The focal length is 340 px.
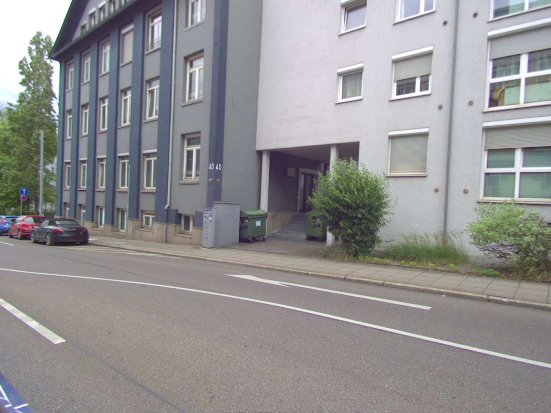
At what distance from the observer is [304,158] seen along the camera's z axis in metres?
20.2

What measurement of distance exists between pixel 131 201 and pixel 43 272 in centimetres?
1121

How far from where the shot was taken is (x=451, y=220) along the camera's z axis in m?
11.4

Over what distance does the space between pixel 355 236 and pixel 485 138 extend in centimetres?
503

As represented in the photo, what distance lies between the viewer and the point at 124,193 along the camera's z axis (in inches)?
803

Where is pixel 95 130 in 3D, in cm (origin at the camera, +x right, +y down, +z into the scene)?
(-1213, -496, 2281)

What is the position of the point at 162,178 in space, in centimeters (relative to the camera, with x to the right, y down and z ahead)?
(-583, -138, 1746)

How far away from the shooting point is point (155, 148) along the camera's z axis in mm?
18276

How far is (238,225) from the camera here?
15.3 meters

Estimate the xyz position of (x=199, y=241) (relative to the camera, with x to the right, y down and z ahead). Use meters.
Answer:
(-3.44, 1.53, 15.41)

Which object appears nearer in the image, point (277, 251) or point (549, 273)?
point (549, 273)

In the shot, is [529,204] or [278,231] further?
[278,231]

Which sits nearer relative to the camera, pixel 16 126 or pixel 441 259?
pixel 441 259

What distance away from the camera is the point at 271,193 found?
59.4 ft

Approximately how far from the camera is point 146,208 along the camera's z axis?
61.4 ft

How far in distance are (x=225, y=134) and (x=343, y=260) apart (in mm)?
7957

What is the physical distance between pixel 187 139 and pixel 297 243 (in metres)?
7.42

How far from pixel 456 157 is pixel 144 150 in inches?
605

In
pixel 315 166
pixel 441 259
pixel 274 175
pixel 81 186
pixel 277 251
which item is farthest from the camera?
pixel 81 186

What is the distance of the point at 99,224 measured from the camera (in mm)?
23104

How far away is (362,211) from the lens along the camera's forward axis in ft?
33.9

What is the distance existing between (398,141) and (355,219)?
4.02 metres

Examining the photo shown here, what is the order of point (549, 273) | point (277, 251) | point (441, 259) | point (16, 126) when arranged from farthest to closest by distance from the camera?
point (16, 126)
point (277, 251)
point (441, 259)
point (549, 273)
